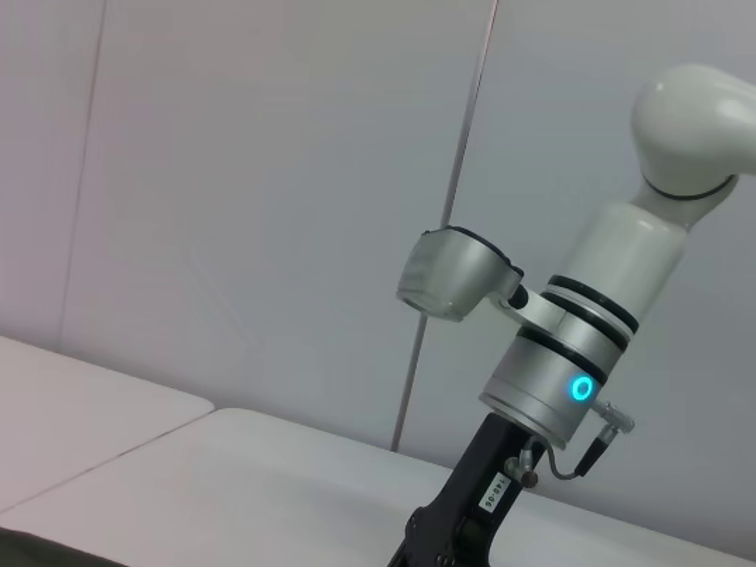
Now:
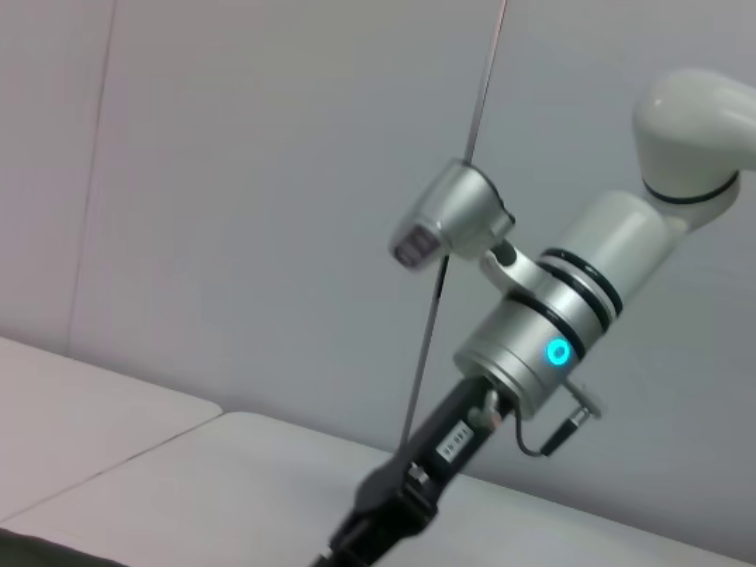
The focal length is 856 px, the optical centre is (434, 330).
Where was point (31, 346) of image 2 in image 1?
[22, 342]
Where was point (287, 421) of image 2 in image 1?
[281, 417]
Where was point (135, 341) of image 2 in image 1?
[127, 337]
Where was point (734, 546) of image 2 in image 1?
[728, 542]
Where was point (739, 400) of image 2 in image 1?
[734, 396]
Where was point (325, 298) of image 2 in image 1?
[319, 294]
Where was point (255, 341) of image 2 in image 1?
[248, 337]
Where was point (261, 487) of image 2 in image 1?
[254, 484]
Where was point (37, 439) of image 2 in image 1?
[28, 436]
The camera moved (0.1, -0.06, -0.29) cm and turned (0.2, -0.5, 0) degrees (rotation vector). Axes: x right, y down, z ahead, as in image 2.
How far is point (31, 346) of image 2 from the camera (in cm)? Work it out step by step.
Same point in image 1: (22, 342)
Lens distortion: small
Without the rotation = (22, 342) rotated by (-0.2, 0.5, 0) degrees = (31, 345)
Disparity in y = 345 - 346 = -1 px, too small to triangulate
Depth: about 88.8 cm
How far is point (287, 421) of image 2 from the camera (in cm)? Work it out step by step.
Same point in image 1: (281, 417)
Lens distortion: small
Without the rotation = (281, 417) rotated by (-0.2, 0.5, 0) degrees = (289, 420)
Disparity in x = 289 - 287 = 2 px, too small to triangulate
Depth: about 84.4 cm
